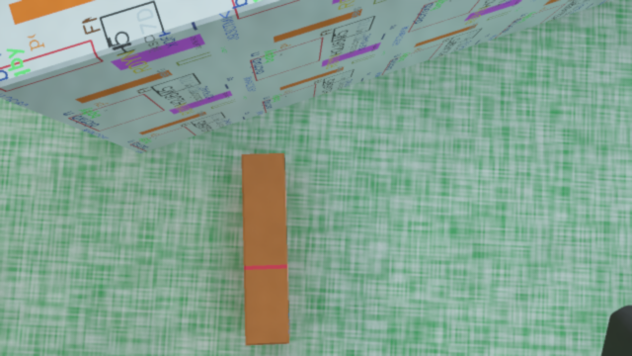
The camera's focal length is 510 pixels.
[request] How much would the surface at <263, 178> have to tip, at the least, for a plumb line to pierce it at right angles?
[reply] Around 0°
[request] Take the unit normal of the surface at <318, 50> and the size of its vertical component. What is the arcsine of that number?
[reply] Around 0°
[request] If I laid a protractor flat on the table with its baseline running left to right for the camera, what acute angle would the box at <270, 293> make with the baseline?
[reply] Around 88°
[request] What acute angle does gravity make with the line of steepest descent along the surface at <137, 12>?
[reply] Around 90°
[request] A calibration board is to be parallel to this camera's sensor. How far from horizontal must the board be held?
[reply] Around 5°
